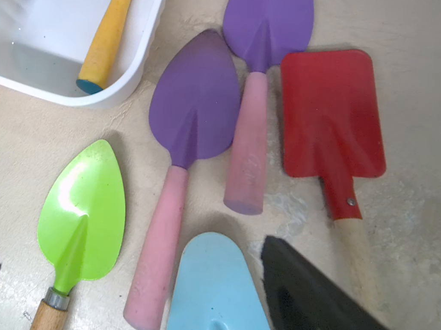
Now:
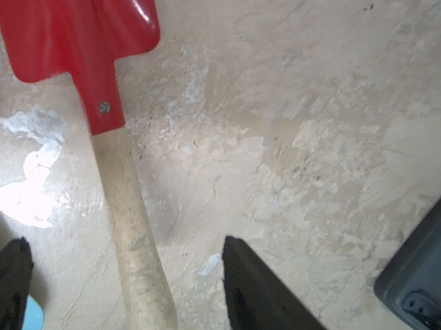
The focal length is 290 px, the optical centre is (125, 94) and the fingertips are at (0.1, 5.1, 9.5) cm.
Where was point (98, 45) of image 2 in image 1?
[343, 164]
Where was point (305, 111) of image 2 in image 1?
out of view
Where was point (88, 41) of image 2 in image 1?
[337, 160]
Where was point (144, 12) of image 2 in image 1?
[375, 152]
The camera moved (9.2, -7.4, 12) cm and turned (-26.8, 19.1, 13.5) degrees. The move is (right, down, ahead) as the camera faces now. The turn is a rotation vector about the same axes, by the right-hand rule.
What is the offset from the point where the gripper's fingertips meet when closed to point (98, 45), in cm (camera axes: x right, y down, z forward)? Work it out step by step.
In image 1: (343, 164)
Lens distortion: small
Without the rotation = (343, 164) rotated by (26.8, -19.1, -13.5) degrees = (216, -10)
Shift in x = 216 − 98 = 118 px
Pixels from centre = 216 − 125 = 91 px
Depth = (focal length × move right − pixels from centre × move ahead) ÷ shift = (290 × 9.2 − 91 × 12) ÷ 118 = (2668 − 1092) ÷ 118 = 1576 ÷ 118 = 13.4 cm
Right of the camera ≈ -1.3 cm
Down from the camera ≈ -2.1 cm
Offset = (right, down, depth) − fingertips = (-1.3, -2.1, 13.4) − (0.1, 5.1, 9.5) = (-1.4, -7.2, 3.9) cm
Between the fingers? no
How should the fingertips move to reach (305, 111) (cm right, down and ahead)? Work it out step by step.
In image 1: out of view, so can't triangulate
Depth by eye ≈ 16.4 cm
Right of the camera = (x − centre x) × depth ÷ focal length = (305 − 125) × 16.4 ÷ 290 = 10.2 cm
Down from the camera = (y − centre y) × depth ÷ focal length = (111 − 94) × 16.4 ÷ 290 = 1.0 cm
Offset = (right, down, depth) − fingertips = (10.2, 1.0, 16.4) − (0.1, 5.1, 9.5) = (10.1, -4.1, 6.9) cm
Between the fingers? no
